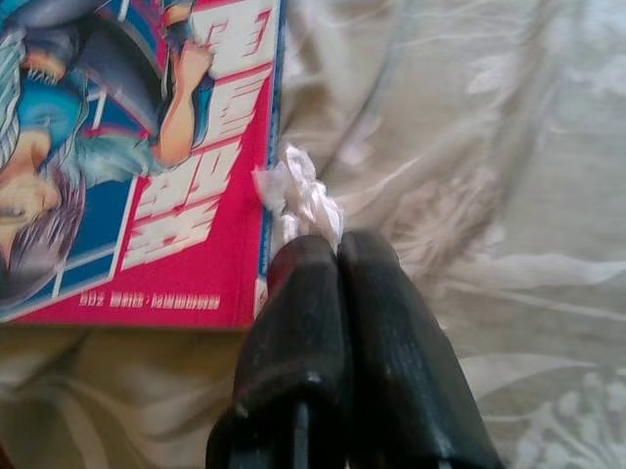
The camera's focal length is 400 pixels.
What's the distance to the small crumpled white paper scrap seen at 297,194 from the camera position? 5.4 inches.
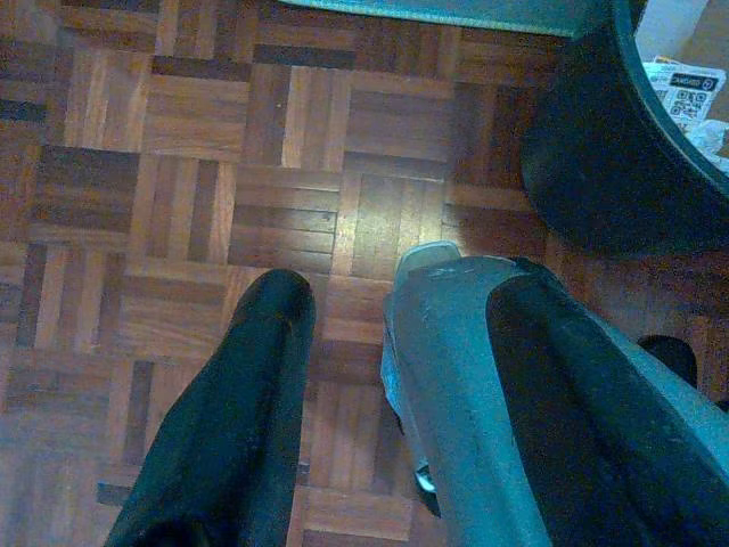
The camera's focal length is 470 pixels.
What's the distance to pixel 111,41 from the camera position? 22.6 inches.
